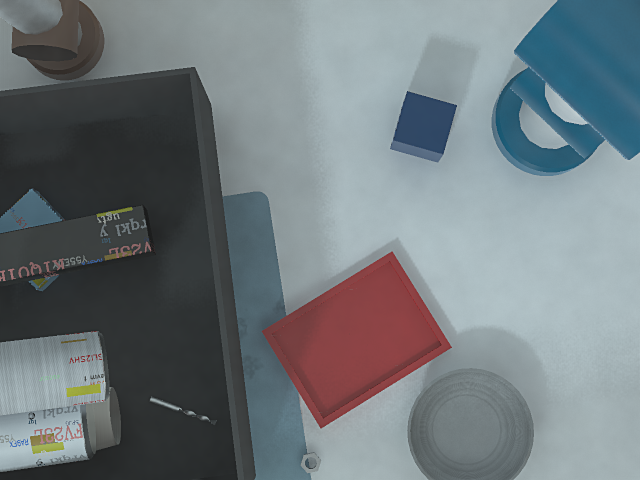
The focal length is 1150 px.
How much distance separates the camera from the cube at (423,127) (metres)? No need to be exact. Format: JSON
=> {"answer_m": 1.2}
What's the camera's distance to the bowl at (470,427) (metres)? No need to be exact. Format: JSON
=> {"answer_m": 1.2}
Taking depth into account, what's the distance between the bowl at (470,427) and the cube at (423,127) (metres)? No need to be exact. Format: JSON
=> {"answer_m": 0.3}
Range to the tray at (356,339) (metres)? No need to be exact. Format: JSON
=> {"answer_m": 1.2}
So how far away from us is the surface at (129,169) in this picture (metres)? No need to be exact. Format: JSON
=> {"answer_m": 1.2}
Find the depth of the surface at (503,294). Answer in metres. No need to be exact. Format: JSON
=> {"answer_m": 1.2}
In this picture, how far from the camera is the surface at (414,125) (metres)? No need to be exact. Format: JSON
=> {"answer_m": 1.2}
